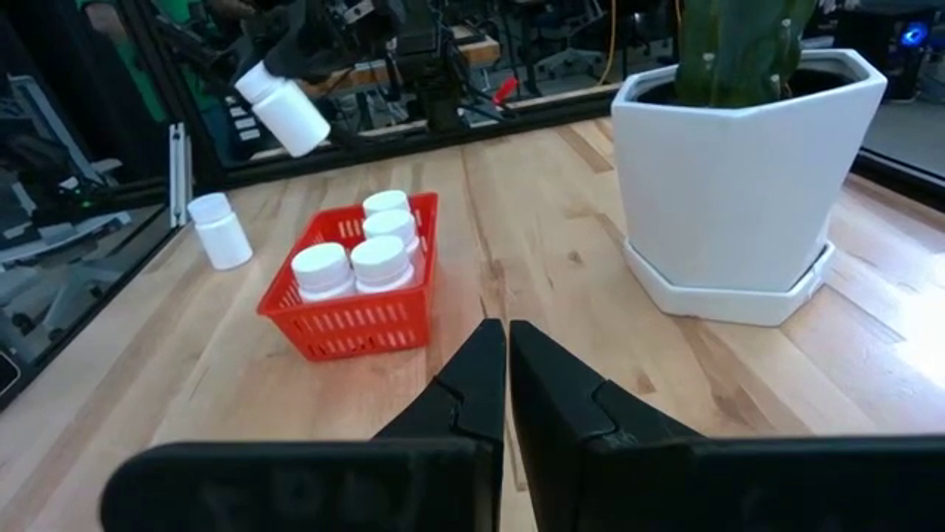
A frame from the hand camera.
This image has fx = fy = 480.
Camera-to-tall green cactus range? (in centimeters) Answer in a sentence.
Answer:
The depth of the tall green cactus is 24.4cm.
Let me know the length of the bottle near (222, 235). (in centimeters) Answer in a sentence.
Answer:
In the real world, the longest dimension of the bottle near (222, 235) is about 7.4cm.
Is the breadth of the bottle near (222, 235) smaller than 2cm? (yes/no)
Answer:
No
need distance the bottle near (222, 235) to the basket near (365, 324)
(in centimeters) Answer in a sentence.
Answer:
A string stretched from the bottle near (222, 235) to the basket near (365, 324) would measure 25.2cm.
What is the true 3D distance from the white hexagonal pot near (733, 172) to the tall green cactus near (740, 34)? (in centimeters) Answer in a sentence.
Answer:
The straight-line distance between the white hexagonal pot near (733, 172) and the tall green cactus near (740, 34) is 7.1cm.
